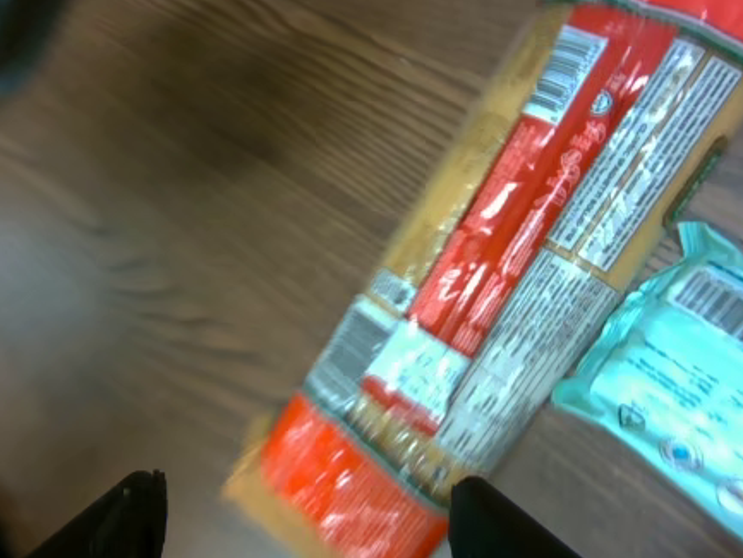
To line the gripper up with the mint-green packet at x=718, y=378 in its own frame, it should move 13.0 centimeters to the right and 2.6 centimeters down.
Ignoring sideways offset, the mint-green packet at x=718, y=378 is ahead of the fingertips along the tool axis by 7.9 centimeters.
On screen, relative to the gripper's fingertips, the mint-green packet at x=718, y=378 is higher.
